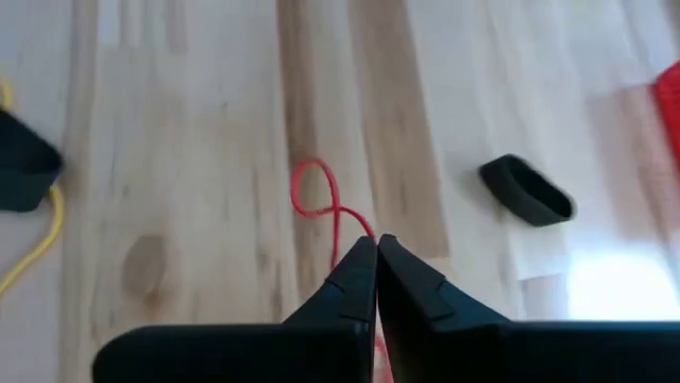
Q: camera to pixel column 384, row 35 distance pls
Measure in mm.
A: 217mm.
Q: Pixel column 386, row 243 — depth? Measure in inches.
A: 3.8in.
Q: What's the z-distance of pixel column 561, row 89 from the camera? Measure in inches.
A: 10.1in.
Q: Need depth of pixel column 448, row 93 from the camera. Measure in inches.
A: 8.7in.
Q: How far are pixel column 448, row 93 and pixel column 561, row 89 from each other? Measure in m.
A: 0.102m.
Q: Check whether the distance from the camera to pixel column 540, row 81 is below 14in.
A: Yep.
